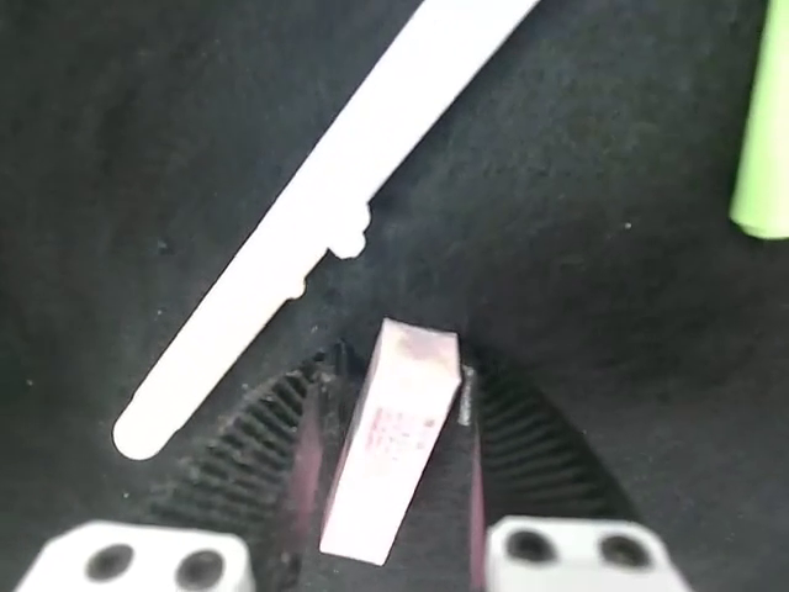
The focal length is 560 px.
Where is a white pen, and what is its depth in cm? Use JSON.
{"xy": [322, 234], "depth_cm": 10.4}
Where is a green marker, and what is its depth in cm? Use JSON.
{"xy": [761, 148], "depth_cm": 8.9}
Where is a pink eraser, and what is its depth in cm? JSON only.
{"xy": [396, 450], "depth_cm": 11.7}
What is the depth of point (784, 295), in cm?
10.6
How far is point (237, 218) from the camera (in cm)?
10.7
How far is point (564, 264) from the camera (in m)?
0.107
